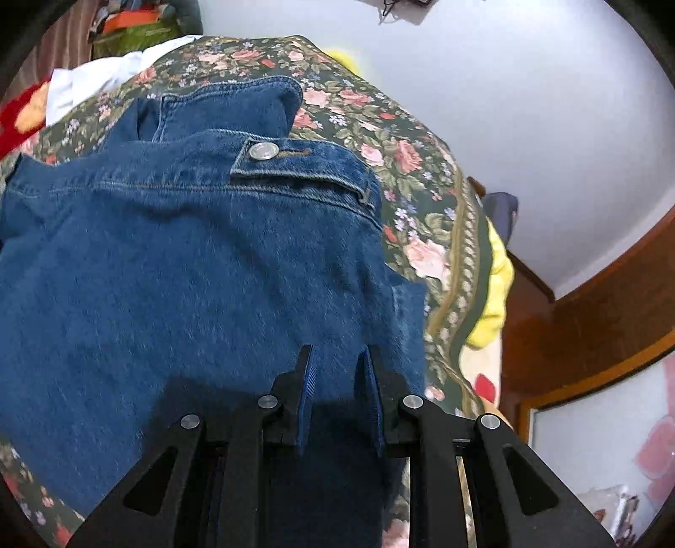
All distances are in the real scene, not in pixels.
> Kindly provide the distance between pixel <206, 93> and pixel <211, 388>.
204 millimetres.
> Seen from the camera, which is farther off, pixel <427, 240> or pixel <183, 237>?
Pixel <427, 240>.
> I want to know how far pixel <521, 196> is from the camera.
1168 millimetres.
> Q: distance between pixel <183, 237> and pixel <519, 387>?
1453 millimetres.
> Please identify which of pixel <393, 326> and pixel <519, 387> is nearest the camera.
Pixel <393, 326>.
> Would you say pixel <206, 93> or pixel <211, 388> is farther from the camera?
Pixel <206, 93>.
